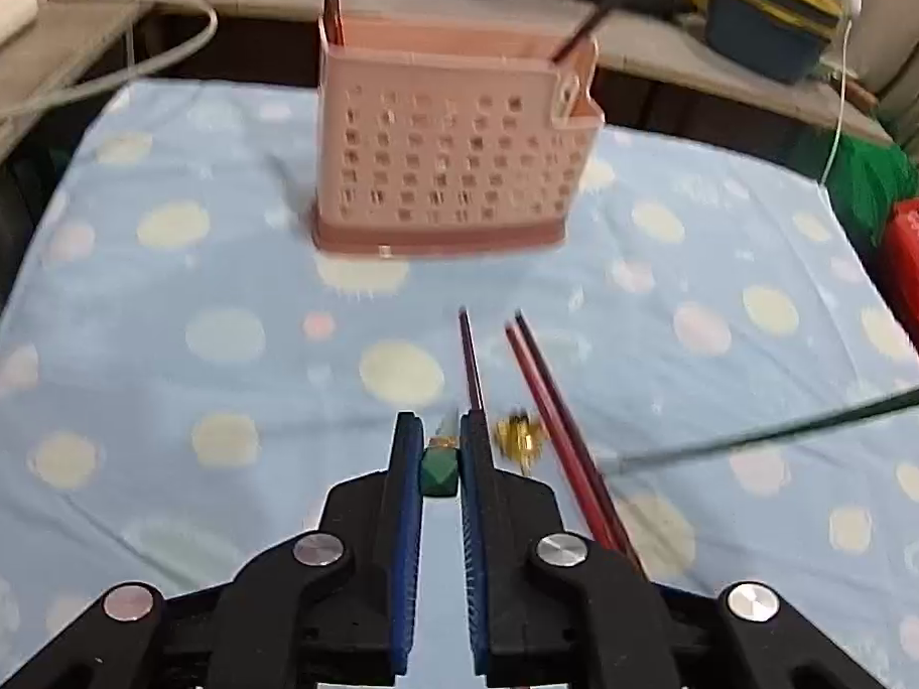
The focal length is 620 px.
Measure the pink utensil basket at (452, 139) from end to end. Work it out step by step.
Physical size: about 15.9 cm
Edge pixels: (456, 254), (462, 24)
Size in the image = sqrt((462 - 456)^2 + (254 - 24)^2) = 230 px
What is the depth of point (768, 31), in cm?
75.8
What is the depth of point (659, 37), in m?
0.822
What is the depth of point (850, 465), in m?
0.339
